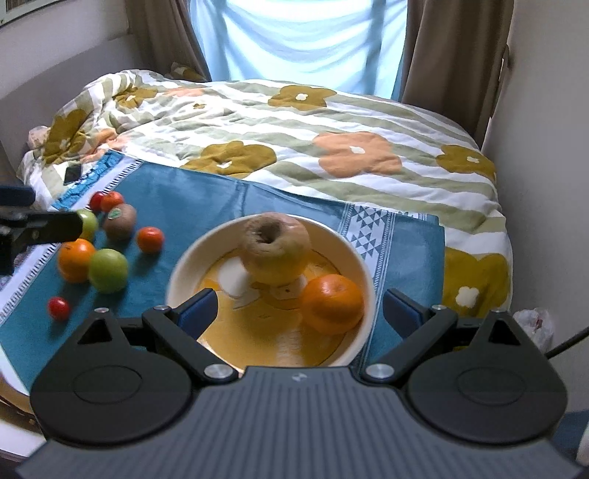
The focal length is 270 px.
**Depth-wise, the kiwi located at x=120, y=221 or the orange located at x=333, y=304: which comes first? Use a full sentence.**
Depth-wise, of the kiwi located at x=120, y=221 and the orange located at x=333, y=304, the nearer is the orange.

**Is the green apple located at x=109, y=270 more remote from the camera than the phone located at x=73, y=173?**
no

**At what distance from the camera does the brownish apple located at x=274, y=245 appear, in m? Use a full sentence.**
From where the picture was taken, the brownish apple located at x=274, y=245 is about 0.252 meters away.

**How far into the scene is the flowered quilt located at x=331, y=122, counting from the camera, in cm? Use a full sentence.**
Measured from the camera, the flowered quilt located at x=331, y=122 is 96.8 centimeters away.

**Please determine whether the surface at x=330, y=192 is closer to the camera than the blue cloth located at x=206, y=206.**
no

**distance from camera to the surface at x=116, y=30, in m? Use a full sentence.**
The camera is separated from the surface at x=116, y=30 by 1.140 meters.

